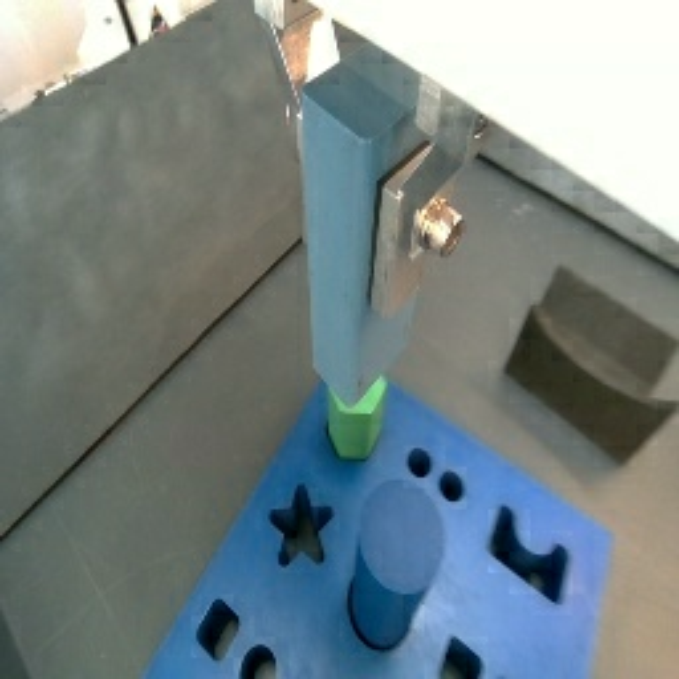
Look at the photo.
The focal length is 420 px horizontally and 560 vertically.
depth of the point at (202,590) (millimeters) = 276
the point at (608,216) depth (from camera) (millimeters) = 504
the point at (481,428) depth (millimeters) = 387
farther item, the point at (30,521) vs the point at (242,266) = point at (242,266)
distance from camera to the point at (582,476) (millimeters) = 364
point-to-point distance the point at (582,476)–the point at (202,590) (millimeters) = 322
depth to the point at (449,600) (millimeters) = 272
